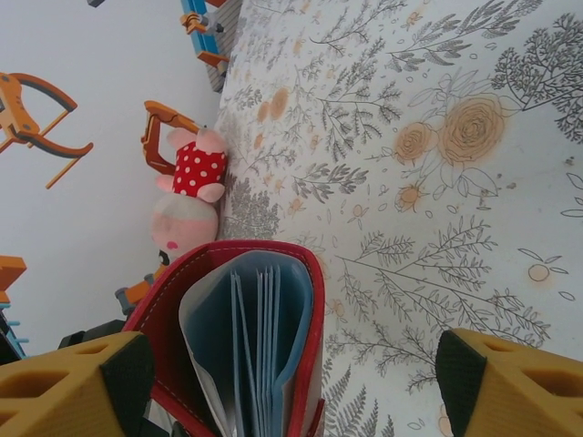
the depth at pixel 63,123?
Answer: Around 57.9 cm.
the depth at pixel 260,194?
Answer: Around 42.4 cm.
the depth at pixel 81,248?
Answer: Around 61.4 cm.
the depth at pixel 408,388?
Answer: Around 21.4 cm.
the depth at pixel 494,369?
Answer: Around 7.0 cm.
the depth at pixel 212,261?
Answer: Around 13.4 cm.
